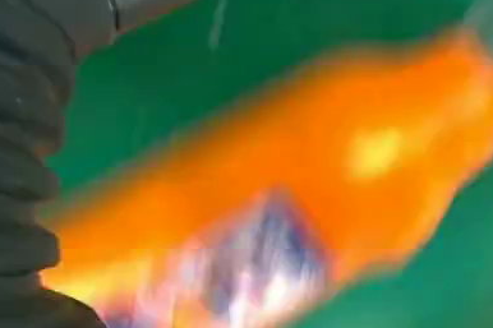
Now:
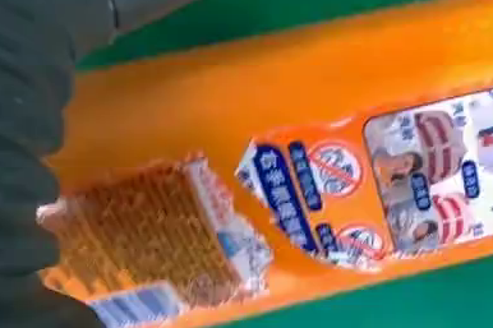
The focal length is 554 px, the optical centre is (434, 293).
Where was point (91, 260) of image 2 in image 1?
out of view
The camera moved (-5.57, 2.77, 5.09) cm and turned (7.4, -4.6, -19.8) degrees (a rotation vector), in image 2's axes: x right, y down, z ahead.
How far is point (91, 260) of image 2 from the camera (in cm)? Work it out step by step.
Same point in image 1: out of view, so can't triangulate
Depth by eye: about 14.4 cm
